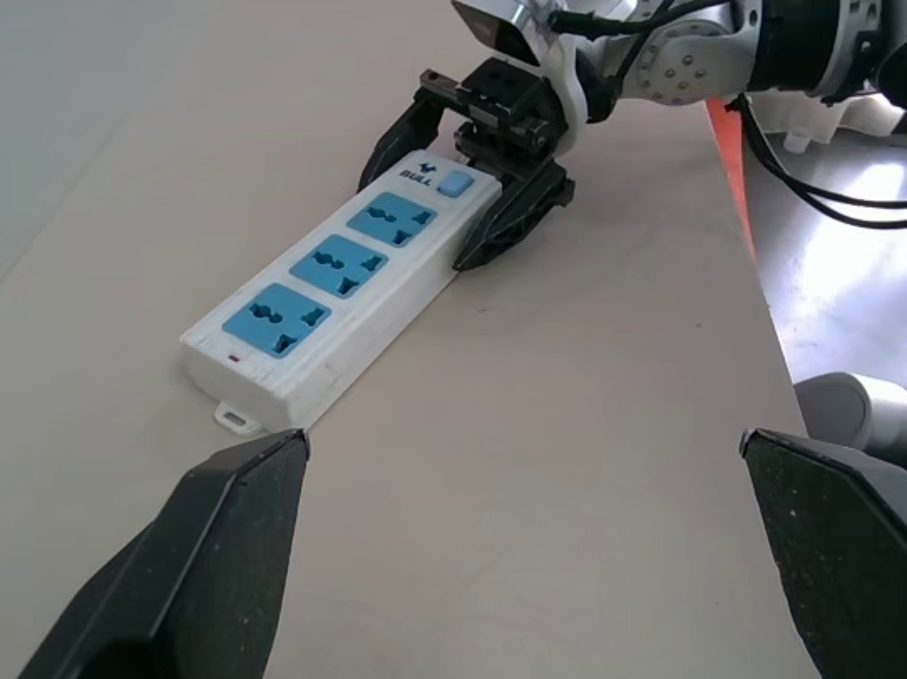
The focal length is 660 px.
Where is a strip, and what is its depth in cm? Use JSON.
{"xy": [337, 276], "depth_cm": 29.4}
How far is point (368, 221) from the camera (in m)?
0.319
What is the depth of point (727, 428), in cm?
28.1
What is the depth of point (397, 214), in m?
0.322
